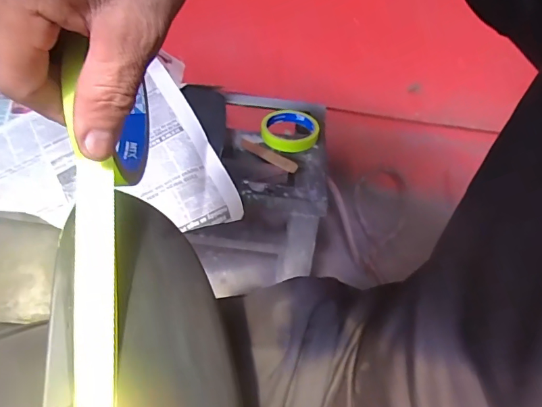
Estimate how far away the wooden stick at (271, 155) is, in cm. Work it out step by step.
Edge pixels: (240, 141), (297, 170)
True size ≈ 9.7 cm
Size in pixels = sqrt((297 - 240)^2 + (170 - 141)^2) = 64 px
Focal length ≈ 430 px
Distance = focal length * true size / size in pixels = 430 * 9.7 / 64 = 65.2 cm
